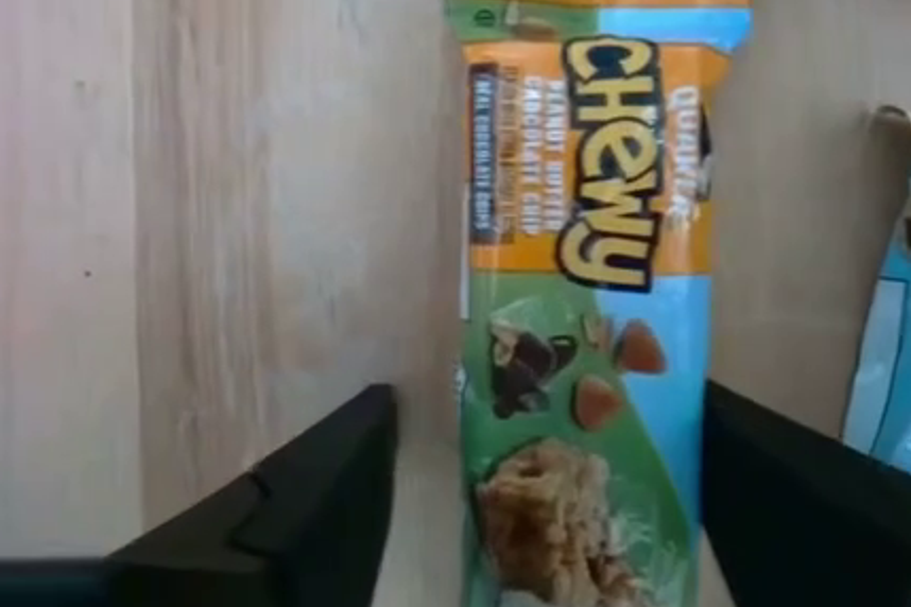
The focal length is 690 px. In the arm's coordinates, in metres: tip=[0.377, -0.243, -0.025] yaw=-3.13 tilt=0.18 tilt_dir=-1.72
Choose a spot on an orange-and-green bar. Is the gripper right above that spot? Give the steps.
Orange-and-green bar: pixel (593, 319)
Going straight down, the gripper lands at: (534, 402)
Offset right in the picture ≈ 0.003 m
Offset up in the picture ≈ 0.021 m
Picture right, in the arm's axes = (cos(yaw), sin(yaw)) = (cos(-3.13), sin(-3.13)) = (-1.000, -0.012)
Picture up, in the arm's axes = (-sin(yaw), cos(yaw)) = (0.012, -1.000)
Move = offset right × picture right + offset up × picture up = 0.003 × (-1.000, -0.012) + 0.021 × (0.012, -1.000) = (-0.003, -0.021) m
New position = tip + move = (0.377, -0.243) + (-0.003, -0.021) = (0.374, -0.264) m
Distance to move = √((-0.003)² + (-0.021)²) = 0.021 m
Lined up (within 0.02 m)? 0.021 ≥ 0.02, so no
